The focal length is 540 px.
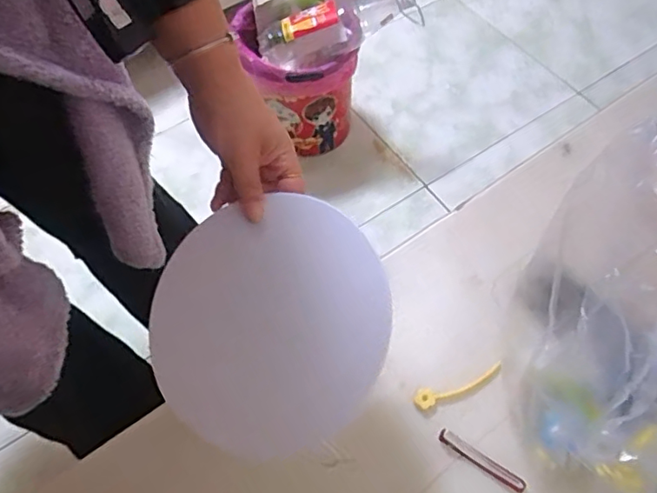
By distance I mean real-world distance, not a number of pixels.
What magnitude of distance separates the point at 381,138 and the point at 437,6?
0.564 meters

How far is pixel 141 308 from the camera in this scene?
2.912 ft

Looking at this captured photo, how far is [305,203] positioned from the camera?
438mm

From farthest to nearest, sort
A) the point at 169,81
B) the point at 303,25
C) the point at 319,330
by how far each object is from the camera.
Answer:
the point at 169,81, the point at 303,25, the point at 319,330

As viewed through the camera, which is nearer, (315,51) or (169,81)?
(315,51)

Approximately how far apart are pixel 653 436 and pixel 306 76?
2.746 feet

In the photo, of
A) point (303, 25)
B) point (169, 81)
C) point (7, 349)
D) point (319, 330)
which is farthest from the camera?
point (169, 81)

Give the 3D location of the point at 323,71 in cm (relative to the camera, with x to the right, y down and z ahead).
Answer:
(-0.9, -33.5, 102.6)

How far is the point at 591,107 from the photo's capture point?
1.250 meters

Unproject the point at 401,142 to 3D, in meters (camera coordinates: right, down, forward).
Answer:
(0.173, -0.249, 1.276)

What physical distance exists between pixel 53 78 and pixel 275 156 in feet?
0.756

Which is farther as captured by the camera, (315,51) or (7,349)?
(315,51)

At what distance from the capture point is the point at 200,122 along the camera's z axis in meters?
0.460

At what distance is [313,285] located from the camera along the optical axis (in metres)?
0.431

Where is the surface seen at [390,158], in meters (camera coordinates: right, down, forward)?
(0.146, -0.207, 1.262)

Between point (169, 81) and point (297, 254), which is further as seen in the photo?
point (169, 81)

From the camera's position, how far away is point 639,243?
36.4cm

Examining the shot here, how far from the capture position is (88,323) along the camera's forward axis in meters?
0.827

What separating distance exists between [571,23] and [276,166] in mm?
1316

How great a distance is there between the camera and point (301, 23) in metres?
1.013

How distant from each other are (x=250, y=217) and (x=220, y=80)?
111 mm

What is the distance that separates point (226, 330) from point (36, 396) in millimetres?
295

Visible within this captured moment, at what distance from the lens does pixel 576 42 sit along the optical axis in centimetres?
137.3
